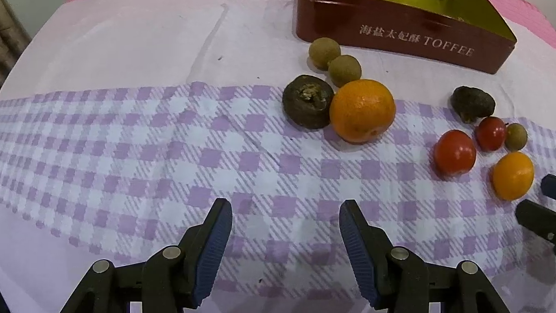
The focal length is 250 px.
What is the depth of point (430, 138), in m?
0.164
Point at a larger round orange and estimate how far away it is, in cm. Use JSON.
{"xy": [362, 111], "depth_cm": 13.4}
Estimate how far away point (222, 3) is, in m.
0.241
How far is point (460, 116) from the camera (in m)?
0.168
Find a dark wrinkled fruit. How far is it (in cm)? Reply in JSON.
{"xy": [307, 101], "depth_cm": 15.7}
